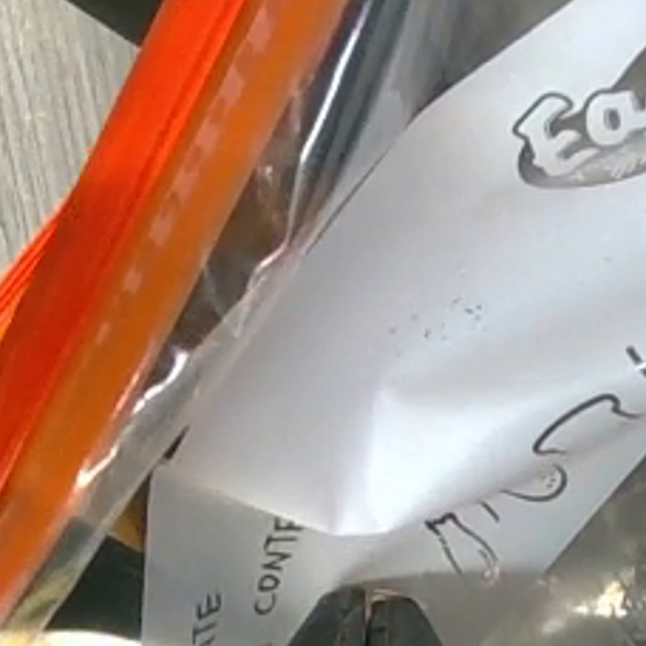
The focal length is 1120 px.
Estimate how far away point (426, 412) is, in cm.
12.6
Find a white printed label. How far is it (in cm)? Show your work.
Location: (602, 228)
Endpoints: (367, 181), (640, 458)
Apparent size = √((640 − 367)² + (458 − 181)²) = 389 px
Real size ≈ 4.4 cm
Distance from the camera = focal length × real size / apparent size = 1120 × 4.4 / 389 = 12.7 cm
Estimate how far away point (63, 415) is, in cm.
10.5
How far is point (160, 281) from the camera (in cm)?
10.4
